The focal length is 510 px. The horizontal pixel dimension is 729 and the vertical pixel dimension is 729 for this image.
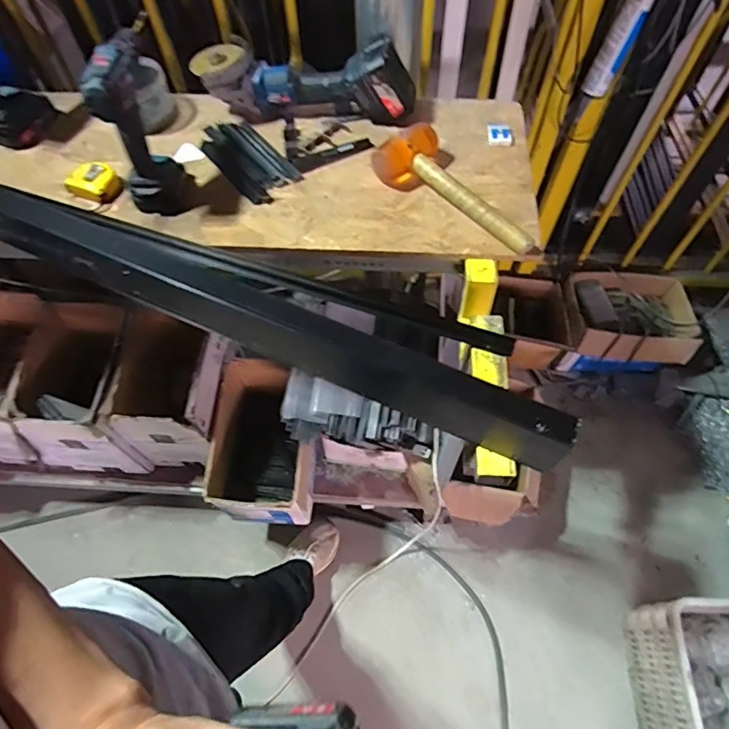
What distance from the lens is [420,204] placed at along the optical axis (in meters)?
0.81

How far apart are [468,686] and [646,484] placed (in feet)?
2.50

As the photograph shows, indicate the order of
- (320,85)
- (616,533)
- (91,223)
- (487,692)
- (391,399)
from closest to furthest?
(391,399)
(91,223)
(320,85)
(487,692)
(616,533)

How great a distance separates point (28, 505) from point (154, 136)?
3.906ft

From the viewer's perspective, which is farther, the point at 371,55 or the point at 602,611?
the point at 602,611

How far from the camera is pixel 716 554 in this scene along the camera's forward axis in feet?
4.77

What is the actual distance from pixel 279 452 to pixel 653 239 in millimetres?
1286

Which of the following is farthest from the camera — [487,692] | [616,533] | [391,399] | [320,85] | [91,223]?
[616,533]

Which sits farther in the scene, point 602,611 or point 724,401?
point 724,401

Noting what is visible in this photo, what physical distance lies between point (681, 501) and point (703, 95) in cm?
157.9

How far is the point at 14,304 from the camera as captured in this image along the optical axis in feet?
4.38

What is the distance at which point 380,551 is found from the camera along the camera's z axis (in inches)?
55.73

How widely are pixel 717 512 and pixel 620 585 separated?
40.2 cm

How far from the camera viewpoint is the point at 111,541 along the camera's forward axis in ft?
4.81

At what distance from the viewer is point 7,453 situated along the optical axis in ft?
4.34

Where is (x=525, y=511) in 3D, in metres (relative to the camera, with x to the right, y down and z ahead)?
(0.455, 0.416, 1.440)

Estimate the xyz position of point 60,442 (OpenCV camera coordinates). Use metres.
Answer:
(-0.711, 0.182, 1.190)

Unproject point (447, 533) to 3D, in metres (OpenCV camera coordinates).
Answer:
(0.236, 0.483, 1.447)

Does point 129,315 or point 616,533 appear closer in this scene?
point 129,315

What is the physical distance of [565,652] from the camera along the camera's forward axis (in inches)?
52.73

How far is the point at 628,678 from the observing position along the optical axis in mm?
1267

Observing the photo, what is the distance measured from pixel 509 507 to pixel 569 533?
0.31 meters

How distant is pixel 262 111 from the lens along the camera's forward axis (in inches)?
36.12
